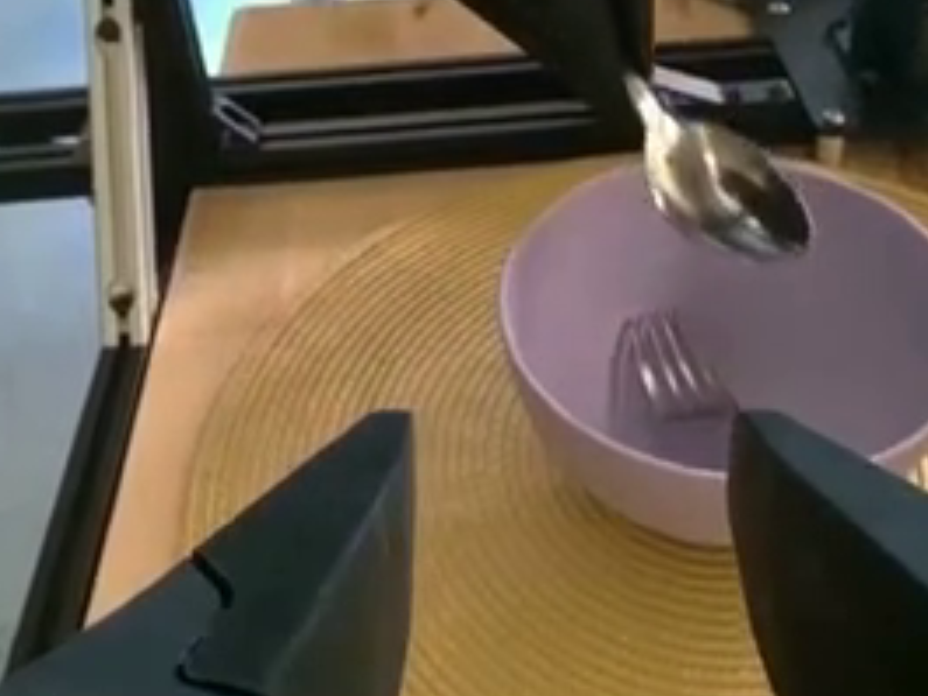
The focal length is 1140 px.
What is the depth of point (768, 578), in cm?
9.4
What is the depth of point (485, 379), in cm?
43.9
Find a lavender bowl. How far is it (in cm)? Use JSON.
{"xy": [835, 330], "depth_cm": 40.1}
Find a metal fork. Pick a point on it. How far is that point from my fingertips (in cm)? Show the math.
Where the fingertips would meet: pixel (591, 453), depth ≈ 10.9 cm
Metal fork: pixel (663, 379), depth ≈ 42.1 cm
Forward = object depth − fingertip depth = 42.1 − 10.9 = 31.2 cm
Right of the fingertips ≈ 5.7 cm
Down from the fingertips ≈ 2.6 cm
Distance = √(forward² + right² + down²) = √(31.2² + 5.7² + 2.6²) = 31.8 cm
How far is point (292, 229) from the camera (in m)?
0.519
